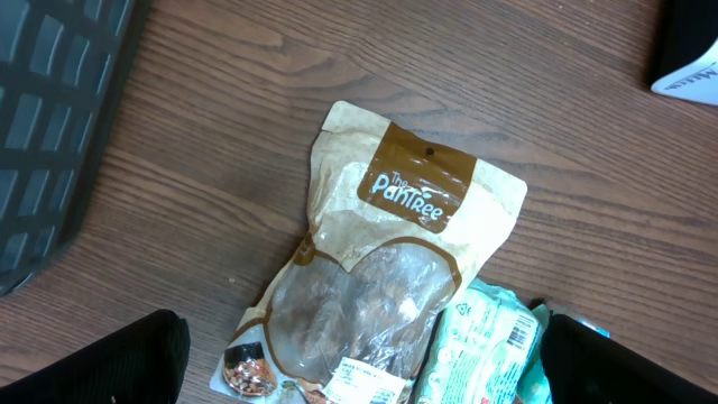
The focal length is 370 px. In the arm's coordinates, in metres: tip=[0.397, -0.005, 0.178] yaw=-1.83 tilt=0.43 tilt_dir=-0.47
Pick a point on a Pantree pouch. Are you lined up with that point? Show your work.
Pantree pouch: pixel (412, 205)
Going straight down, the gripper lands at: (337, 245)
Offset right in the image ≈ 0.052 m
Offset up in the image ≈ 0.026 m
Image right, in the arm's axes = (cos(yaw), sin(yaw)) = (cos(-1.83), sin(-1.83)) = (-0.256, -0.967)
Image up, in the arm's axes = (-sin(yaw), cos(yaw)) = (0.967, -0.256)
Move = offset right × image right + offset up × image up = 0.052 × (-0.256, -0.967) + 0.026 × (0.967, -0.256) = (0.012, -0.057) m
Target = tip + move = (0.397, -0.005) + (0.012, -0.057) = (0.409, -0.062) m
Distance to move = √(0.012² + (-0.057)²) = 0.058 m
Lined up (within 0.02 m)? 0.058 ≥ 0.02, so no
